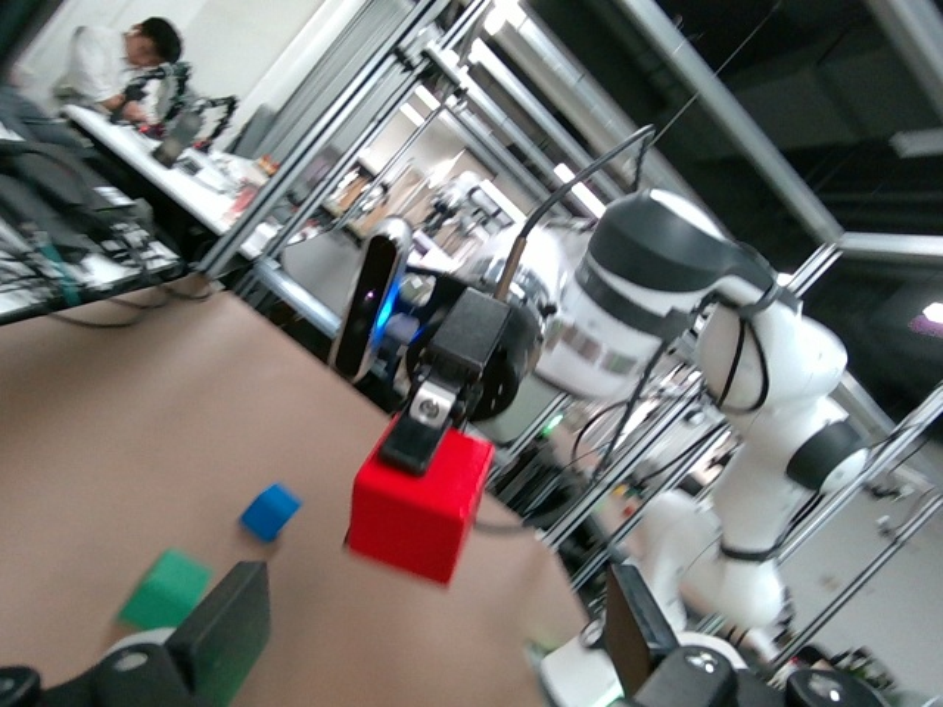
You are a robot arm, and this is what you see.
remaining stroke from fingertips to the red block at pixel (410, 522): 15.0 centimeters
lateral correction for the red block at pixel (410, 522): Left
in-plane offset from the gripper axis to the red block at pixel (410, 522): Left 2.6 centimeters; down 4.1 centimeters
